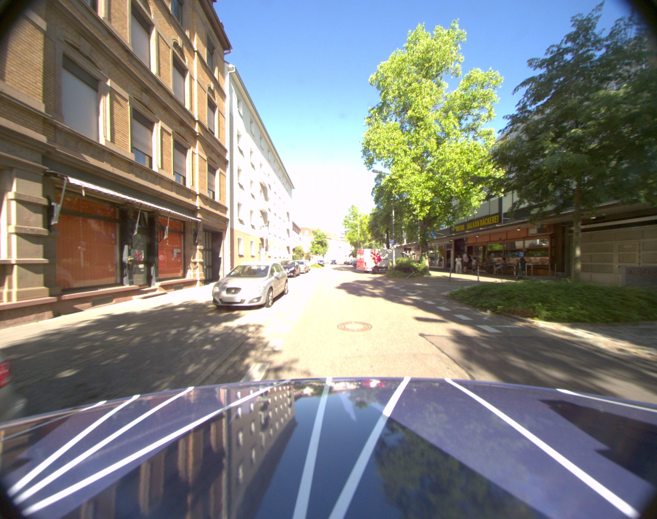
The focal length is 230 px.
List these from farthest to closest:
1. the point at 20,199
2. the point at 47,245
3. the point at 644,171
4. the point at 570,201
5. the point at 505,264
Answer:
the point at 505,264, the point at 570,201, the point at 644,171, the point at 47,245, the point at 20,199

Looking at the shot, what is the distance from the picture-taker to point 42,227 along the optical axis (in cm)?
595

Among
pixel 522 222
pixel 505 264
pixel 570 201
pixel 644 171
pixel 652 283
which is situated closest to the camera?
pixel 644 171

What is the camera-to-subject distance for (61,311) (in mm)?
6275

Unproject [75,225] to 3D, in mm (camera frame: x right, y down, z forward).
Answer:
(-7895, -1144, 7157)

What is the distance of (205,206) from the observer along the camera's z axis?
13.3 m

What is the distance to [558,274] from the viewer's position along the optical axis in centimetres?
1411

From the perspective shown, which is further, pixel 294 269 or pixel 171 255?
pixel 294 269

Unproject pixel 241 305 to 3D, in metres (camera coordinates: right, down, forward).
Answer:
(-2.52, 1.24, 6.57)

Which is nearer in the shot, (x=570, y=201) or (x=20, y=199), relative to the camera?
(x=20, y=199)

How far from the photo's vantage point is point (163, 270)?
10.8 metres

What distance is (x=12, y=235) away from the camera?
527 cm

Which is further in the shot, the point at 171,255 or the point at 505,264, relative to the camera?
the point at 505,264

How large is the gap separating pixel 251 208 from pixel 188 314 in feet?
51.2

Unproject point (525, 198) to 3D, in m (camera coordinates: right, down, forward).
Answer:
(6.15, -1.99, 7.26)

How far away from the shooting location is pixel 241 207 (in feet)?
61.6

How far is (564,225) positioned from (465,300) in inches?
463

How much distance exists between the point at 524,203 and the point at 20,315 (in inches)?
544

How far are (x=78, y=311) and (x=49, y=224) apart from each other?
2520mm

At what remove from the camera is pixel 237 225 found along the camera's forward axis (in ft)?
58.3

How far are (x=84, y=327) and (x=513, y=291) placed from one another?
1153 cm

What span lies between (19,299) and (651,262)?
22041mm

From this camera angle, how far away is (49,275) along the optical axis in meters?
6.08
